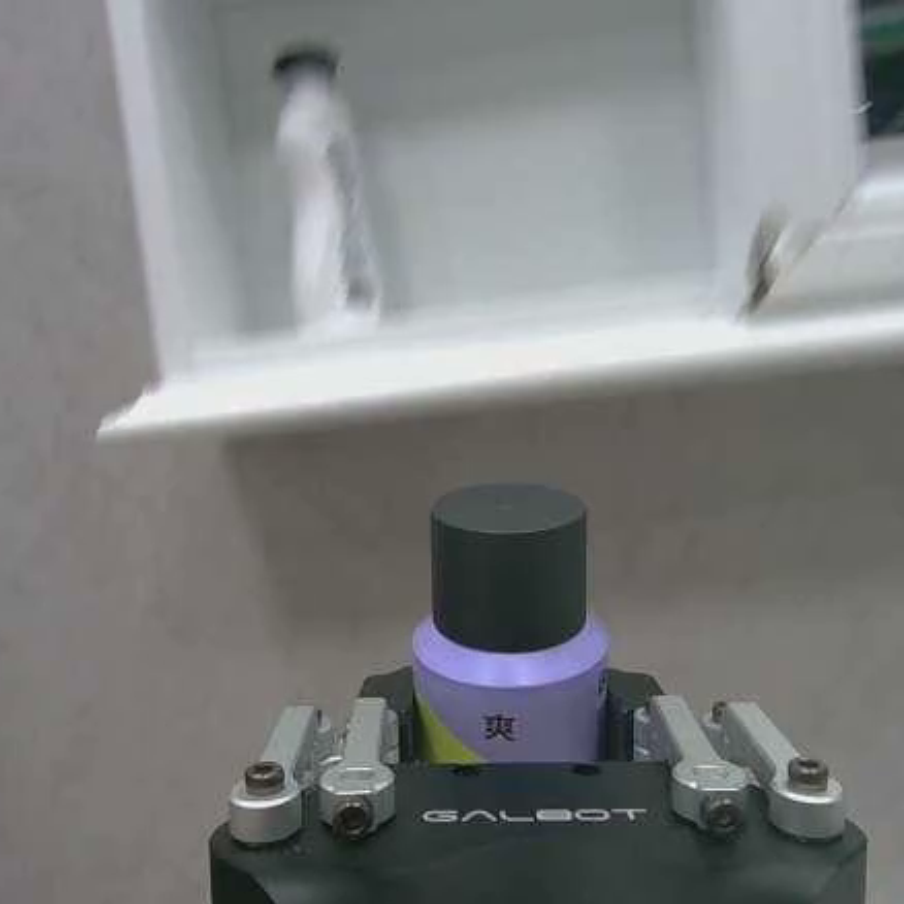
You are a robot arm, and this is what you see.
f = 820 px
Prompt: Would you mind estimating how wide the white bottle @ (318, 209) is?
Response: 3.4 centimetres

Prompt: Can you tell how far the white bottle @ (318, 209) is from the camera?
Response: 38.4 centimetres

